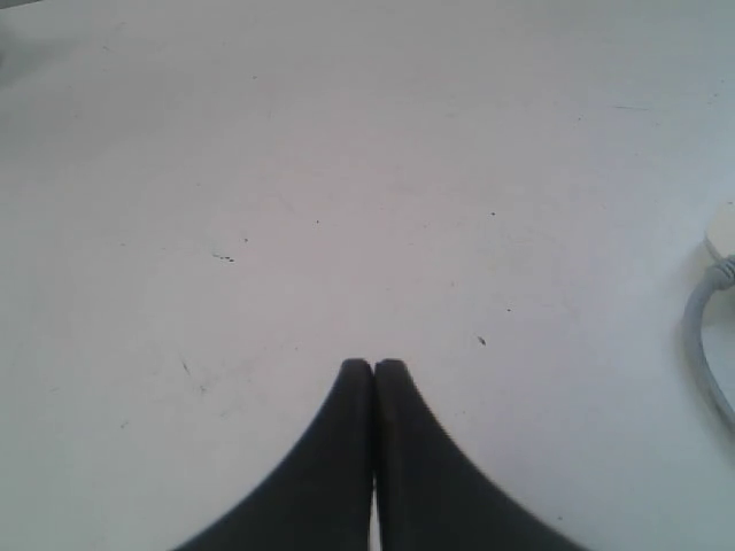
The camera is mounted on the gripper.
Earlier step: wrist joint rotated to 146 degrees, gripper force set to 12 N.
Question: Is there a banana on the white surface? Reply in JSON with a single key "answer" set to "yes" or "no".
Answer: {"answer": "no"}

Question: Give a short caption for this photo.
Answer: Dark gripper over a scuffed white surface

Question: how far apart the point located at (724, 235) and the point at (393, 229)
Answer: approx. 14.6 centimeters

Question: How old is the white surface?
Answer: Can't tell from the photo.

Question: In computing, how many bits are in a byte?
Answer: Eight bits

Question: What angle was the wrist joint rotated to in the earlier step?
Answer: 146 degrees

